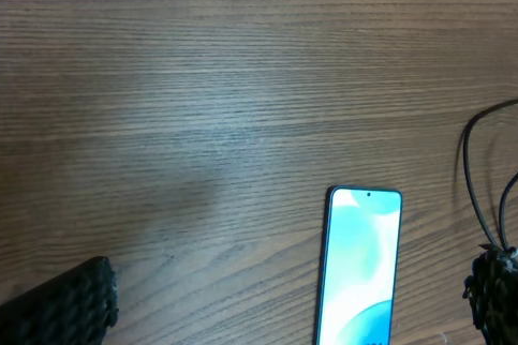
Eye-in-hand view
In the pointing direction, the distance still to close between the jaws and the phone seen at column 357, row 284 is 0.153 m.
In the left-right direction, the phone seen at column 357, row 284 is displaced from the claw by 0.066 m right.
